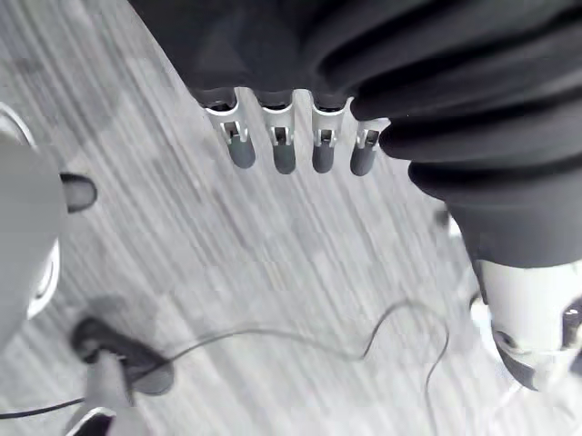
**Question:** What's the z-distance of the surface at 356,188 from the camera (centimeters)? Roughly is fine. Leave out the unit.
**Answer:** 70

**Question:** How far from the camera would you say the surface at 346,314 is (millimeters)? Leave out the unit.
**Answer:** 697

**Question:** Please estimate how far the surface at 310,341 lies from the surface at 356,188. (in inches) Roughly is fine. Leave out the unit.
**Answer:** 16

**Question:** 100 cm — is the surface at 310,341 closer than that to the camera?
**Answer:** yes

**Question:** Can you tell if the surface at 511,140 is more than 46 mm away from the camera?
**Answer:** yes

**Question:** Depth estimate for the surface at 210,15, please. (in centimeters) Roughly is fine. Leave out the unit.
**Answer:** 6

